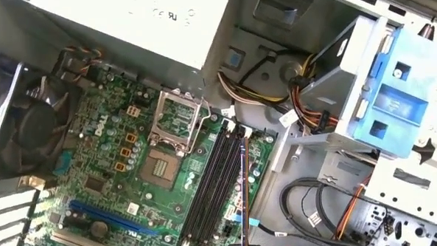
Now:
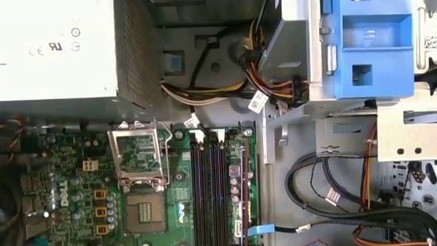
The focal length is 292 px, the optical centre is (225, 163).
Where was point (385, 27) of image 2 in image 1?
[407, 103]
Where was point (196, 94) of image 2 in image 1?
[241, 91]
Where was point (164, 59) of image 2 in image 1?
[228, 53]
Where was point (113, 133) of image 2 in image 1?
[165, 94]
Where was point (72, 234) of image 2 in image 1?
[93, 160]
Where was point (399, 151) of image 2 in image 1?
[381, 194]
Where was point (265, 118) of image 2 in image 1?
[287, 134]
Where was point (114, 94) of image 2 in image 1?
[199, 68]
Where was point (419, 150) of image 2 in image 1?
[396, 199]
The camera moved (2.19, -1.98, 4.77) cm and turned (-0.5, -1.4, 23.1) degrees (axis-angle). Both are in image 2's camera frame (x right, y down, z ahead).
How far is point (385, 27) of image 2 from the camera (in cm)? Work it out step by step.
Same point in image 1: (407, 103)
Lens distortion: small
Without the rotation = (407, 103) rotated by (0.5, 1.4, -23.1) degrees = (378, 30)
Disparity in x = 378 - 385 = -7 px, too small to triangulate
Estimated depth ≈ 15.4 cm
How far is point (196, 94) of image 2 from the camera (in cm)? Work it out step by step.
Same point in image 1: (241, 91)
Lens distortion: small
Without the rotation = (241, 91) rotated by (0.5, 1.4, -23.1) degrees = (218, 86)
Disparity in x = 218 - 196 = 22 px
Pixels from centre = 218 - 225 = -7 px
Depth = (focal length · move right - pixels from centre · move ahead) / disparity = (292 · 2.19 - (-7) · 4.77) / 22 = (639.48 - (-33.39)) / 22 = 672.87 / 22 = 30.6 cm
